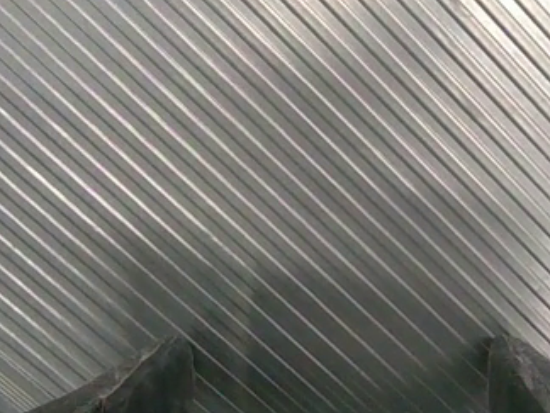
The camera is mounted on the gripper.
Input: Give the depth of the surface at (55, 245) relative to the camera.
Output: 6in
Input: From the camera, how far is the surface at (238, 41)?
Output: 5in
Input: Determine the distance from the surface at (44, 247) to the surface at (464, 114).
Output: 3in
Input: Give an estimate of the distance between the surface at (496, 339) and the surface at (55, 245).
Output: 4in
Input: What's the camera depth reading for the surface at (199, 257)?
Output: 6in
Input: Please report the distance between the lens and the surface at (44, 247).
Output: 6in
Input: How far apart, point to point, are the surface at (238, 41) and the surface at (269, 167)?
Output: 1in
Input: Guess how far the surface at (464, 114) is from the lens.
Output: 5in
